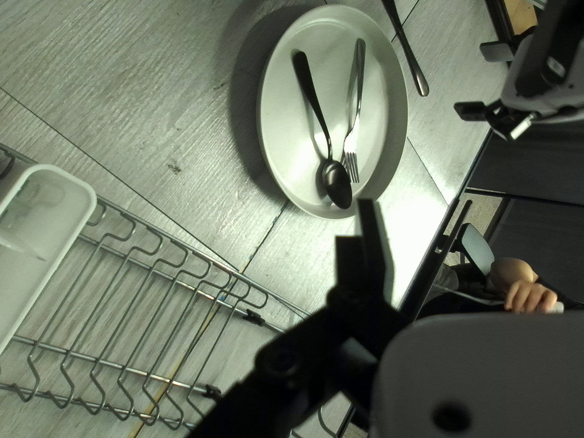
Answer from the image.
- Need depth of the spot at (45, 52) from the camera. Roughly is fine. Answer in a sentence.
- It's roughly 35 centimetres from the lens.
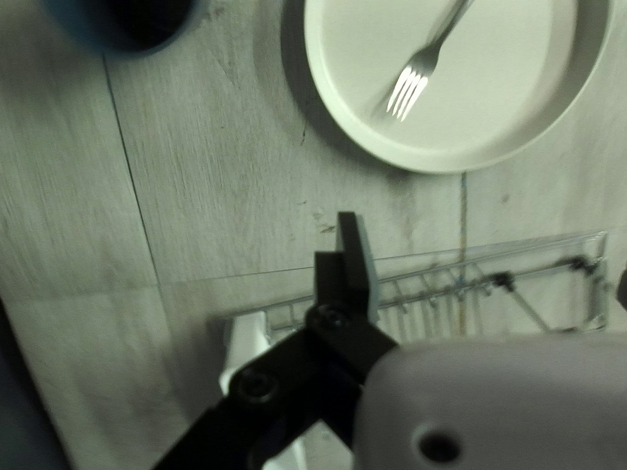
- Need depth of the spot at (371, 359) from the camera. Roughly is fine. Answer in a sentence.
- It's roughly 9 centimetres from the lens.
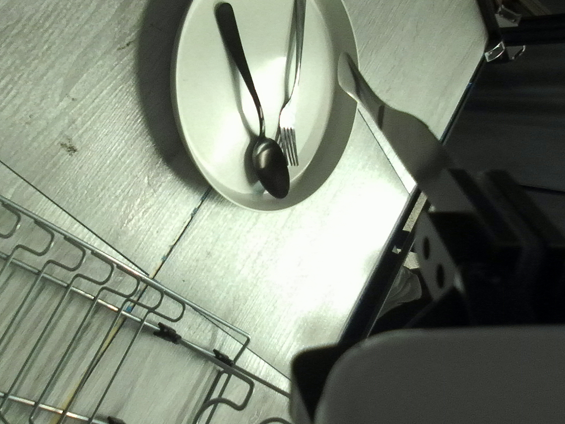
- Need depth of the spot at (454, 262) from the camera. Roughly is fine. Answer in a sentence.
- It's roughly 12 centimetres from the lens.
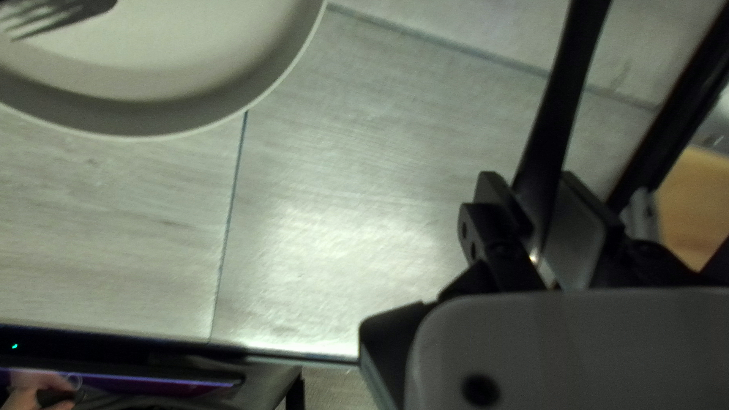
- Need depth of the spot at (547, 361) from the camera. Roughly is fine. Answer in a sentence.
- It's roughly 7 centimetres from the lens.
